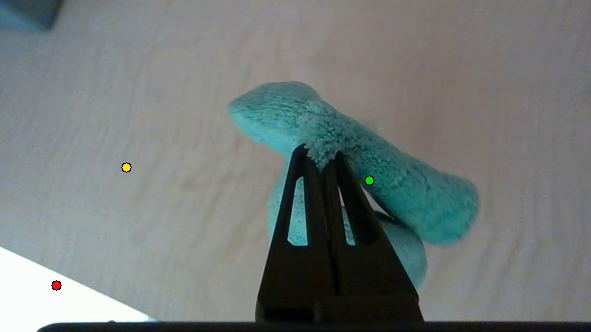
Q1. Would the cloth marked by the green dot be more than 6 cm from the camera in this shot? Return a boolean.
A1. true

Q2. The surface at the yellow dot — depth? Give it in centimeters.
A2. around 37.4 cm

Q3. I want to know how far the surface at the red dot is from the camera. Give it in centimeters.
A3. around 37.4 cm

